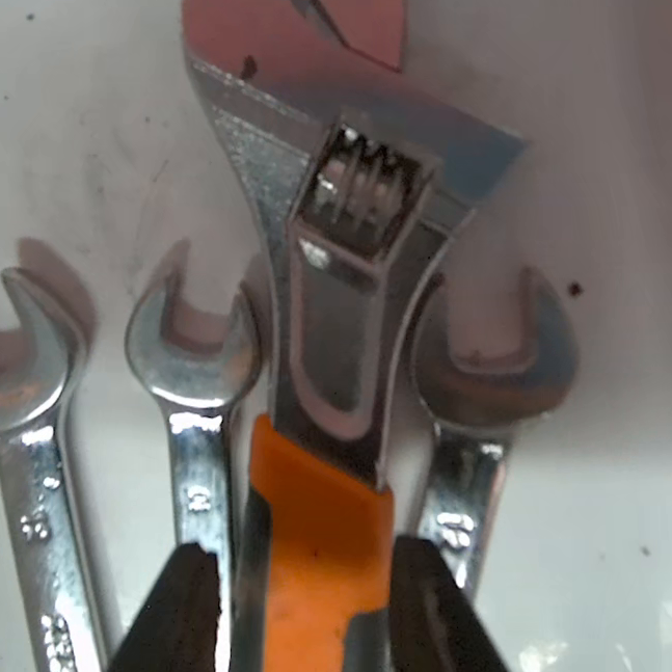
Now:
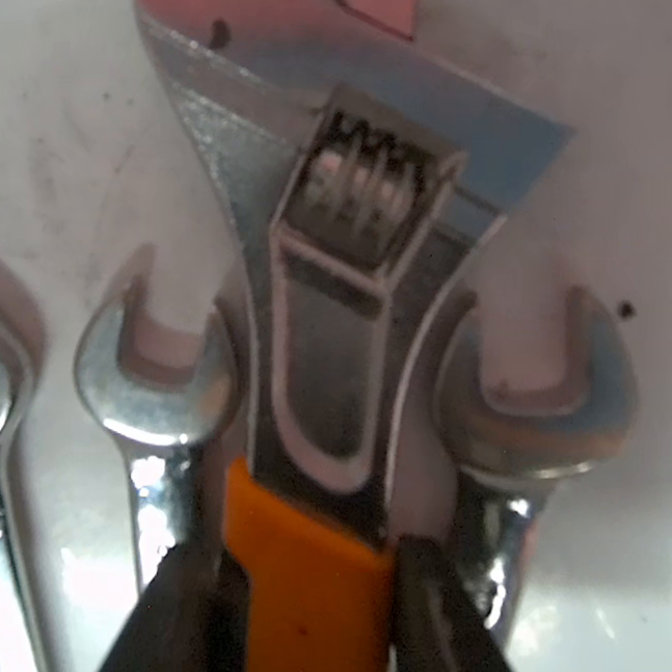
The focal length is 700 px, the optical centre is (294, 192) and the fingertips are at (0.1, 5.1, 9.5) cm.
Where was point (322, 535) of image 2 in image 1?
[331, 474]
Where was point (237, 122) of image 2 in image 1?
[262, 136]
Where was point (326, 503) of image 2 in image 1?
[334, 448]
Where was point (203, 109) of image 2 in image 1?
[235, 127]
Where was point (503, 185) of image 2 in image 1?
[472, 186]
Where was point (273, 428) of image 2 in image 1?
[291, 386]
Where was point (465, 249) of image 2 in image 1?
[444, 238]
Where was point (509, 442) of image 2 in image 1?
[476, 398]
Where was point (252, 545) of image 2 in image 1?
[273, 484]
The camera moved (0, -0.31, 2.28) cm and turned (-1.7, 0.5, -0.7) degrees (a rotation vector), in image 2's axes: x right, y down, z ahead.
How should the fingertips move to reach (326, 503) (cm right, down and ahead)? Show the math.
Match in image 1: (334, 448)
Lens distortion: small
Without the rotation = (334, 448) rotated by (1.7, -0.5, 0.7) degrees = (325, 425)
Parallax in y = 425 − 503 = -78 px
Pixels from centre = 425 − 192 = 233 px
Depth = (focal length × move down − pixels from centre × move ahead) / parallax = (700 × (-0.31) − 233 × 2.28) / (-78) = (-217 − 531.24) / (-78) = -748.24 / (-78) = 9.6 cm
Right of the camera ≈ 0.4 cm
Down from the camera ≈ 4.0 cm
Offset = (right, down, depth) − fingertips = (0.4, 4.0, 9.6) − (0.1, 5.1, 9.5) = (0.3, -1.1, 0.1) cm
Between the fingers? maybe
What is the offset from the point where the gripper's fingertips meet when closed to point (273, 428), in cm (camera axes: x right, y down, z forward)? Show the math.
Match in image 1: (291, 386)
Lens distortion: small
Without the rotation = (291, 386) rotated by (1.7, -0.5, 0.7) degrees = (283, 364)
Parallax in y = 364 − 428 = -64 px
Pixels from centre = 364 − 192 = 172 px
Depth = (focal length × move down − pixels from centre × move ahead) / parallax = (700 × (-0.31) − 172 × 2.28) / (-64) = (-217 − 392.16) / (-64) = -609.16 / (-64) = 9.5 cm
Right of the camera ≈ -0.3 cm
Down from the camera ≈ 3.0 cm
Offset = (right, down, depth) − fingertips = (-0.3, 3.0, 9.5) − (0.1, 5.1, 9.5) = (-0.4, -2.1, 0.0) cm
Between the fingers? no
